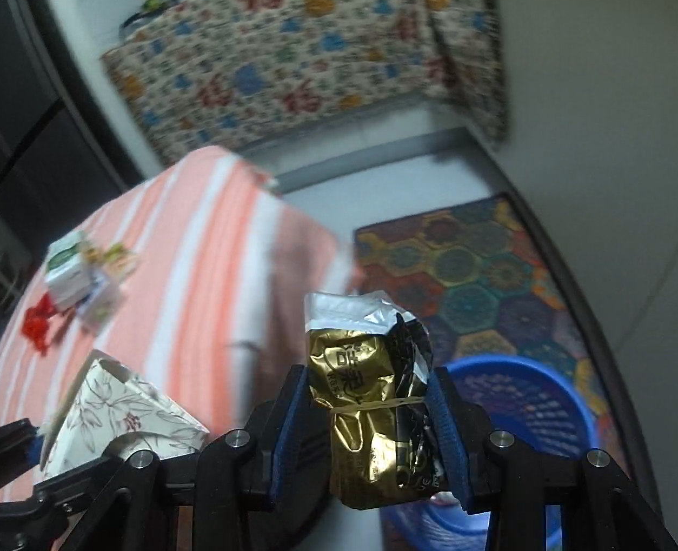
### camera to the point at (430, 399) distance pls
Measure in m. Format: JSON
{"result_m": 0.091}

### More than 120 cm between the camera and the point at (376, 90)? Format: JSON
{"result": false}

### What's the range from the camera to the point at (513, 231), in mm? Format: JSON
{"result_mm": 755}

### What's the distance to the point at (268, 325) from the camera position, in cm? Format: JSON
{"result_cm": 23.0}

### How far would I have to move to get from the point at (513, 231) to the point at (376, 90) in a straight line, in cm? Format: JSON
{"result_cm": 55.3}

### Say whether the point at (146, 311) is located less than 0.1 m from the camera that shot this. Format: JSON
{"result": false}

